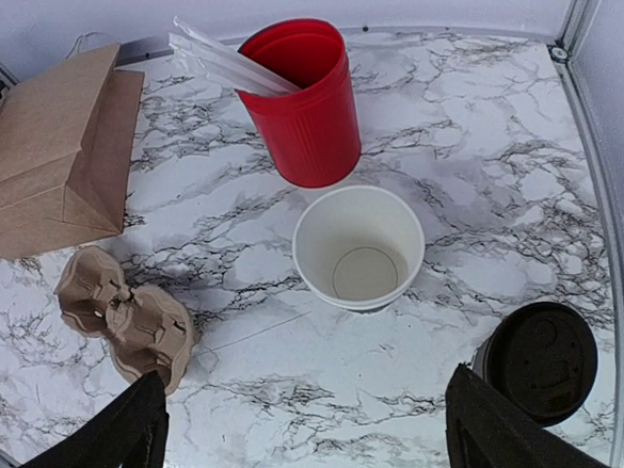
From the wrist camera view, is the brown paper bag at pixel (49, 177) on the gripper's left side? Answer yes or no.
yes

If the gripper moves 500 mm in the direction it points, is it still short of the red cup at pixel (307, 127), or not? Answer yes or no.
no

distance from camera to the brown paper bag at pixel (49, 177)? (in millimetres) Number only.
362

Relative to my fingertips, how far to the side is the red cup at pixel (307, 127)? (in millimetres)
right by 5

in my own camera frame should I move up or down so I'm pointing straight at the red cup at pixel (307, 127)
up

